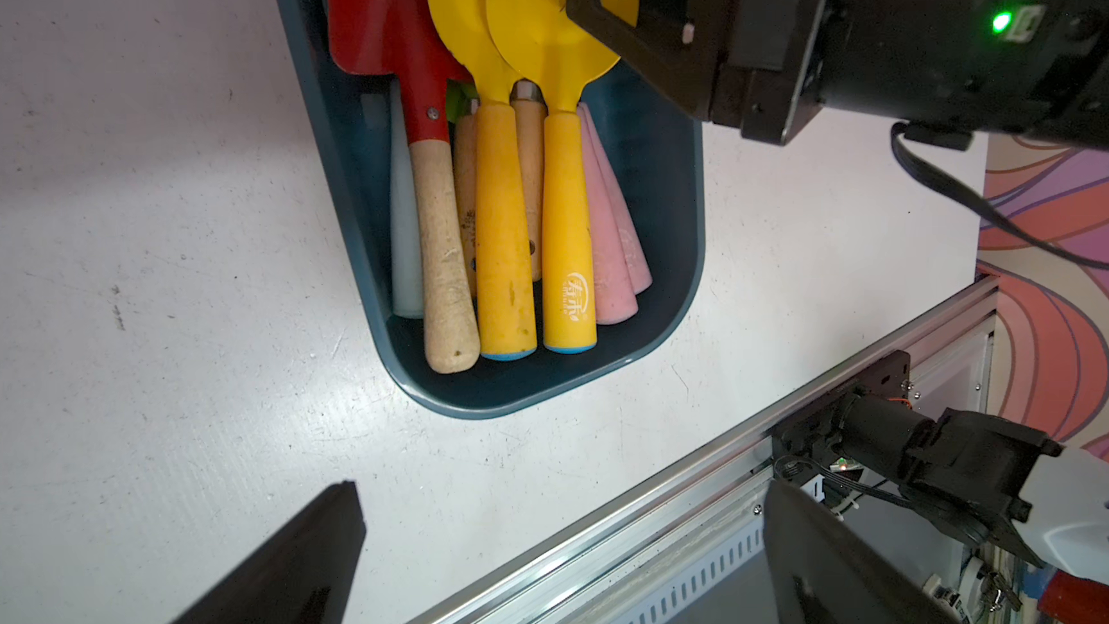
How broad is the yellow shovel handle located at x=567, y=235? 0.8 in
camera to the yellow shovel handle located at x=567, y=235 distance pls 7.5 in
